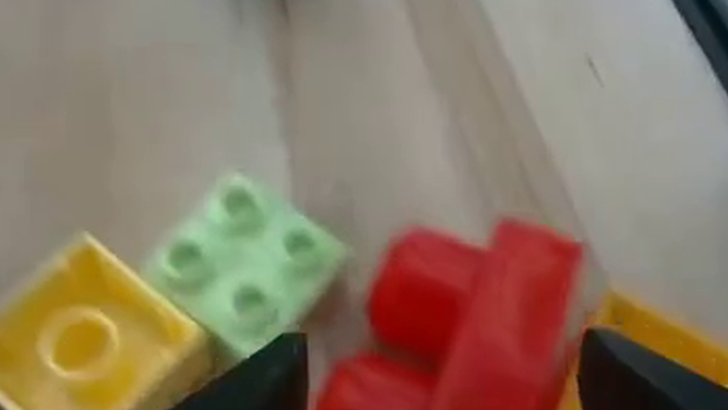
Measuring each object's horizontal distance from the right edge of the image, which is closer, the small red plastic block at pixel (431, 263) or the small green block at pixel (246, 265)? the small red plastic block
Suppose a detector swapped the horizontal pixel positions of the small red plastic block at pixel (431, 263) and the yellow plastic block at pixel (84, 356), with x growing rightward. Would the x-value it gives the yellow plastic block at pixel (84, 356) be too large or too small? too large
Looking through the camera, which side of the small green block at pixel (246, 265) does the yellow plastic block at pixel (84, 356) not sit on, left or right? right
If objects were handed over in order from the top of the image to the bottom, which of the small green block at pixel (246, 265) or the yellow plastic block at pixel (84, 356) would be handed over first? the small green block
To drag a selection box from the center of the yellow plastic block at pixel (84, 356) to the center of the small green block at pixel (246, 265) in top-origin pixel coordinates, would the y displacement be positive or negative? negative
